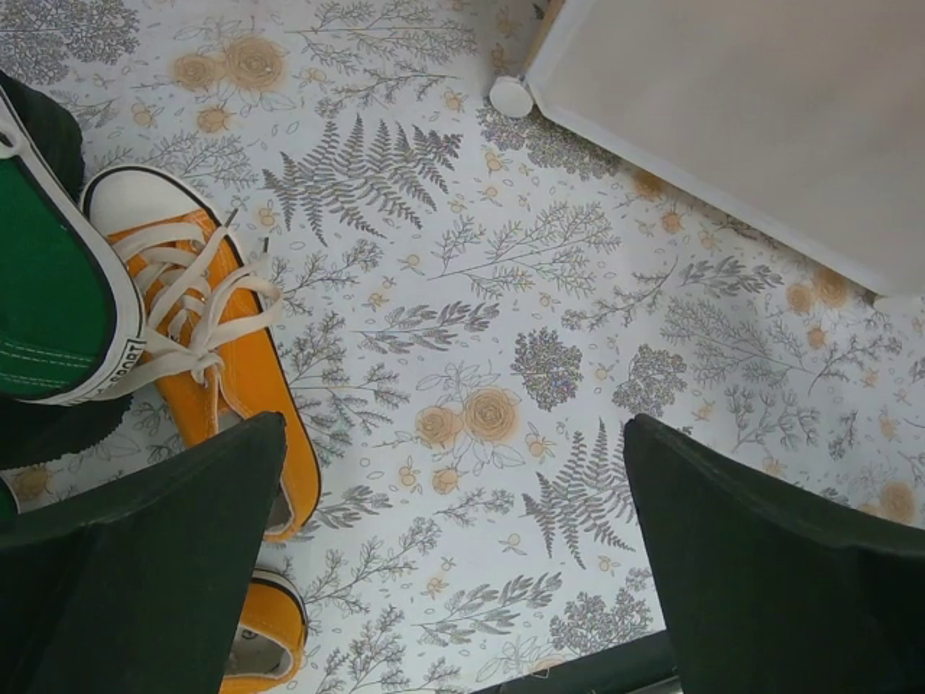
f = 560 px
To separate the green sneaker at pixel x=44, y=289 from the orange sneakers at pixel x=203, y=333 by inserting the gripper between them, on which side of the green sneaker at pixel x=44, y=289 does it enter in the image, right or left? -> right
If the green sneaker at pixel x=44, y=289 and the orange sneakers at pixel x=203, y=333 swapped places, on which side of the orange sneakers at pixel x=203, y=333 would the green sneaker at pixel x=44, y=289 then be in the image, left or right? -> right
